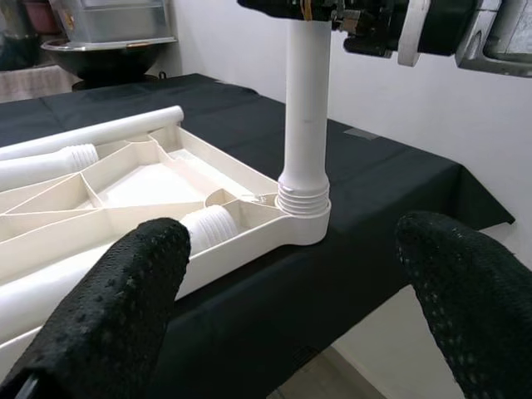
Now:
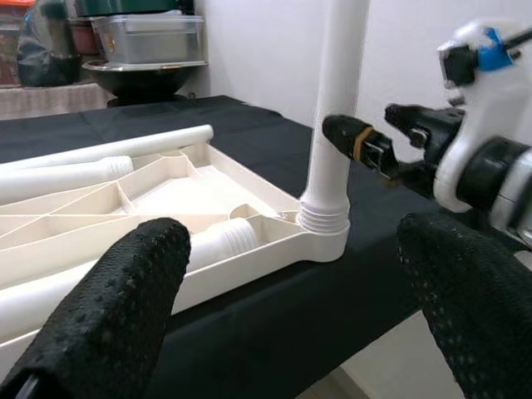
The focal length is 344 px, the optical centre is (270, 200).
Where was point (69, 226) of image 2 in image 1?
[29, 225]
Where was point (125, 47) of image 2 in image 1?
[86, 25]
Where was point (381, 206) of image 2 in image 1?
[363, 183]
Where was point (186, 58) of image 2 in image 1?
[154, 35]
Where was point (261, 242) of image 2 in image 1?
[240, 229]
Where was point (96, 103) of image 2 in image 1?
[60, 87]
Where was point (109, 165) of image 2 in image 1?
[71, 155]
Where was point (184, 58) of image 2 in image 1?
[152, 35]
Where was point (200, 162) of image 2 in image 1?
[172, 146]
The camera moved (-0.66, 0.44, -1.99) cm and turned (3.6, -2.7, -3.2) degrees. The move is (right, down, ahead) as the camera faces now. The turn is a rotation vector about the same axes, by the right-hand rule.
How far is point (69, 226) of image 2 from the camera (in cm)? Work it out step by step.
Same point in image 1: (29, 225)
Lens distortion: small
Corrected for the turn = (29, 225) rotated by (-3.6, 2.7, 3.2) degrees = (50, 233)
Disparity in x = 50 - 69 = -19 px
Pixels from centre = 50 - 270 = -220 px
Depth = (focal length · move right - pixels from centre · move ahead) / disparity = (344 · (-0.66) - (-220) · (-1.99)) / (-19) = (-227.04 - 437.8) / (-19) = -664.84 / (-19) = 35.0 cm
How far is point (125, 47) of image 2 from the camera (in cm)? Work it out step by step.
Same point in image 1: (86, 25)
Lens distortion: small
Corrected for the turn = (86, 25) rotated by (-3.6, 2.7, 3.2) degrees = (120, 46)
Disparity in x = 120 - 125 = -5 px, too small to triangulate
Depth by eye ≈ 97.0 cm
